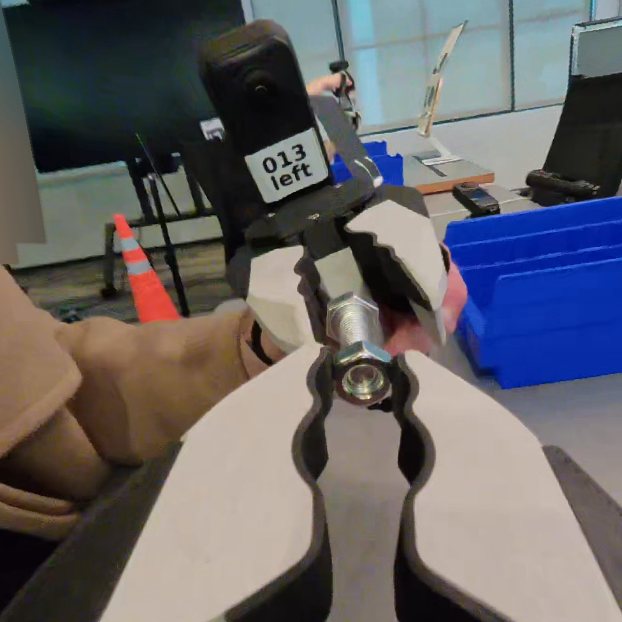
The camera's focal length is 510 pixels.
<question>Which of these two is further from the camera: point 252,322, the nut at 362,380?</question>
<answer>point 252,322</answer>
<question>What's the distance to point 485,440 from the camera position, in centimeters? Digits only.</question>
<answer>9.0</answer>
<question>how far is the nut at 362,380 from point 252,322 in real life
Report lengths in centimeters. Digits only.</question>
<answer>19.6</answer>
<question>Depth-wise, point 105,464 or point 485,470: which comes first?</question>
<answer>point 485,470</answer>
